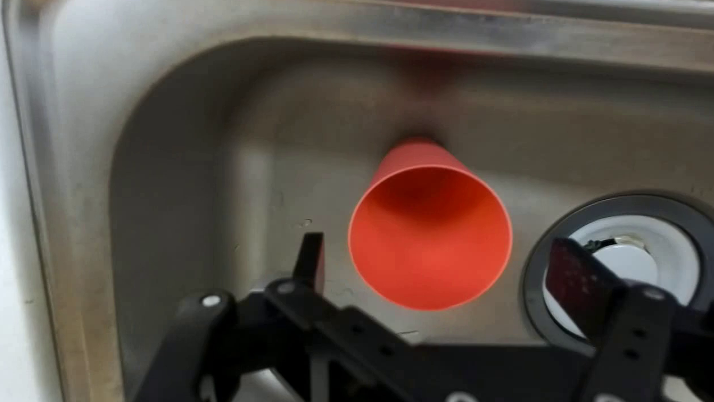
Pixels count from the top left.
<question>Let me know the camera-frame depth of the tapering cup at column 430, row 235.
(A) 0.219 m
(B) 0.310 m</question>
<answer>(B)</answer>
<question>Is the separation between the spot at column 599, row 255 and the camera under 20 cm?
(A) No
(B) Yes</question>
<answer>(A)</answer>
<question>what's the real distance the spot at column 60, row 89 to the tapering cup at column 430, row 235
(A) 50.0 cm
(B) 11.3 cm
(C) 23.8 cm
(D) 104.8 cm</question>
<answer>(C)</answer>
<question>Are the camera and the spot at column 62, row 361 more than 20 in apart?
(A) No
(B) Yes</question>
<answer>(A)</answer>
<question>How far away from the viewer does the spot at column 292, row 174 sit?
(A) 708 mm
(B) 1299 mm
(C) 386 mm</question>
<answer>(C)</answer>
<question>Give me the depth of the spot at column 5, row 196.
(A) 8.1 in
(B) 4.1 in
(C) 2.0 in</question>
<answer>(A)</answer>
